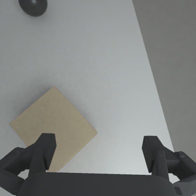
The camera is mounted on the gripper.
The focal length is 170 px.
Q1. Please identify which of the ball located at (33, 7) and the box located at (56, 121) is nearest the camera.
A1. the box

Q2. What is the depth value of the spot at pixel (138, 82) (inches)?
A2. about 15.1 in

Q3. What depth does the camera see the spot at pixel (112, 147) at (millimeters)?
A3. about 347 mm

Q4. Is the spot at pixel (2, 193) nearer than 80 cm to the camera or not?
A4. yep

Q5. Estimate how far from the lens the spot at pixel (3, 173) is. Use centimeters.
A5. about 10.5 cm

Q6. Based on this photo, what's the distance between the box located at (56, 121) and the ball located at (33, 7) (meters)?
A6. about 0.277 m

